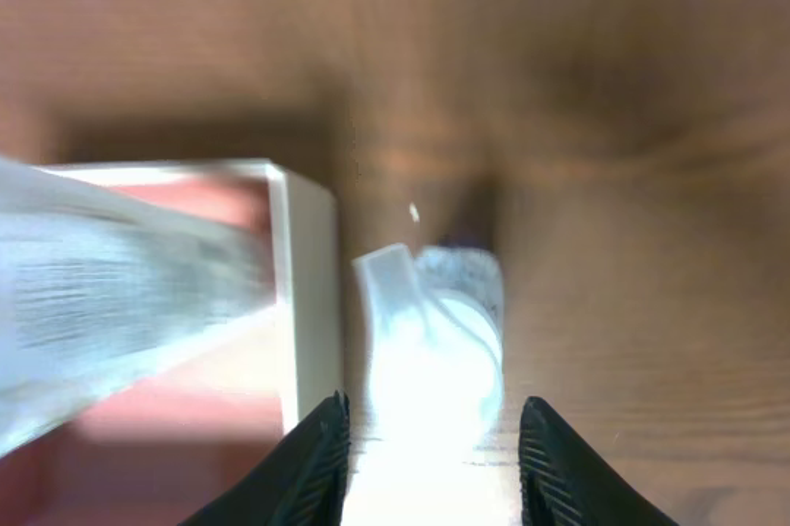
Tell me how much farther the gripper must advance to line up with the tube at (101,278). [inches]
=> 1.7
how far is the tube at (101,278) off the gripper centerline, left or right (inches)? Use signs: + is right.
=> -3.6
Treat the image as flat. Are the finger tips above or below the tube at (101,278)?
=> below
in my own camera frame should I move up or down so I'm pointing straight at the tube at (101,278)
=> up
